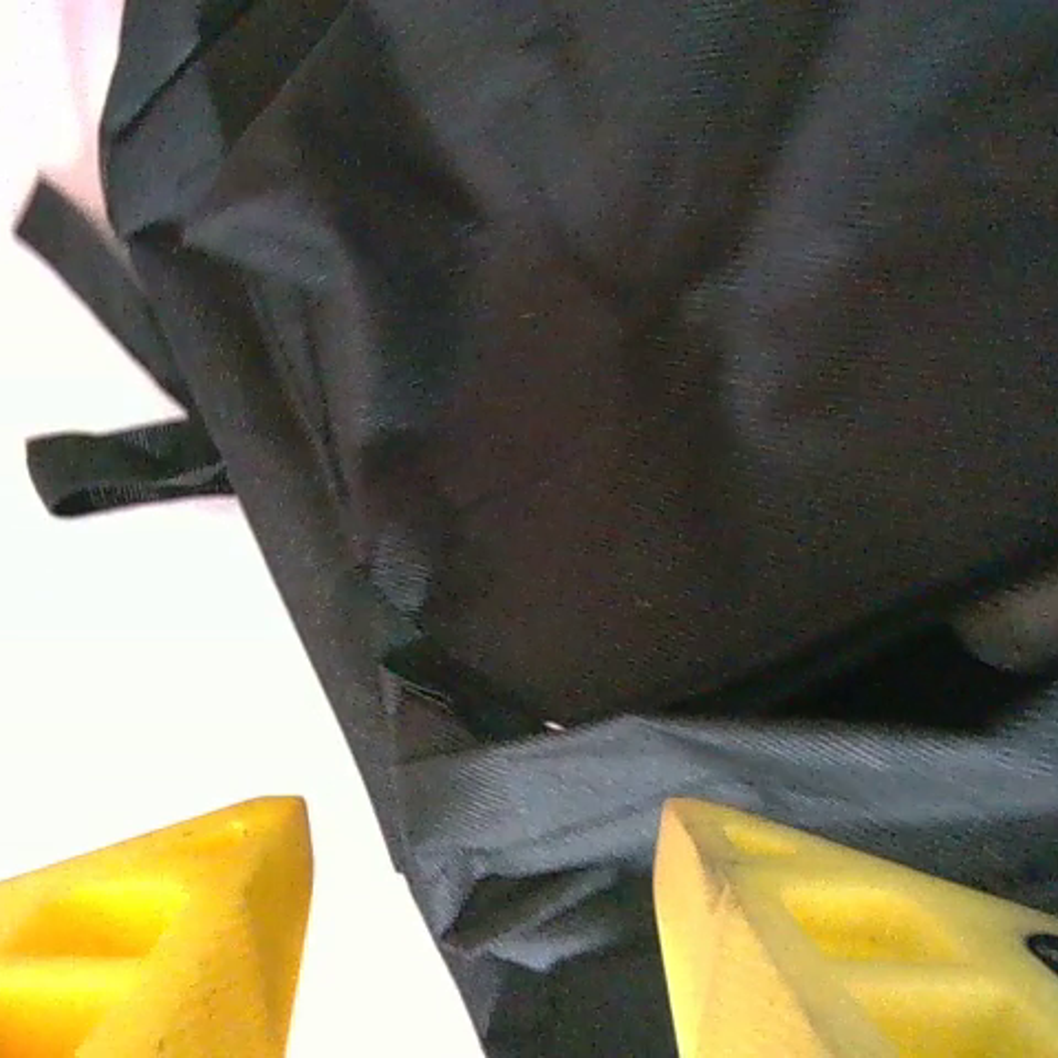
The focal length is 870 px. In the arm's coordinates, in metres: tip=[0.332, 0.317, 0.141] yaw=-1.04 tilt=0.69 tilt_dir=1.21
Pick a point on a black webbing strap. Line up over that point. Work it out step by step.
Black webbing strap: pixel (159, 461)
Spot straight below the gripper: (635, 750)
Offset right in the picture ~ -0.158 m
Offset up in the picture ~ 0.061 m
Picture right, in the arm's axes = (cos(yaw), sin(yaw)) = (cos(-1.04), sin(-1.04)) = (0.506, -0.862)
Picture up, in the arm's axes = (-sin(yaw), cos(yaw)) = (0.862, 0.506)
Move = offset right * picture right + offset up * picture up = -0.158 * (0.506, -0.862) + 0.061 * (0.862, 0.506) = (-0.027, 0.167) m
Goal = tip + move = (0.332, 0.317) + (-0.027, 0.167) = (0.305, 0.484) m
Distance to move = sqrt((-0.027)**2 + 0.167**2) = 0.169 m
Lined up already (within 0.02 m)? 0.169 >= 0.02, so no
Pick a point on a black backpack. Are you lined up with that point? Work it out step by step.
Black backpack: pixel (635, 362)
Spot straight below the gripper: (635, 750)
Offset right in the picture ~ -0.002 m
Offset up in the picture ~ 0.066 m
Picture right, in the arm's axes = (cos(yaw), sin(yaw)) = (cos(-1.04), sin(-1.04)) = (0.506, -0.862)
Picture up, in the arm's axes = (-sin(yaw), cos(yaw)) = (0.862, 0.506)
Move = offset right * picture right + offset up * picture up = -0.002 * (0.506, -0.862) + 0.066 * (0.862, 0.506) = (0.056, 0.035) m
Goal = tip + move = (0.332, 0.317) + (0.056, 0.035) = (0.388, 0.352) m
Distance to move = sqrt(0.056**2 + 0.035**2) = 0.066 m
Lined up (within 0.02 m)? 0.066 >= 0.02, so no
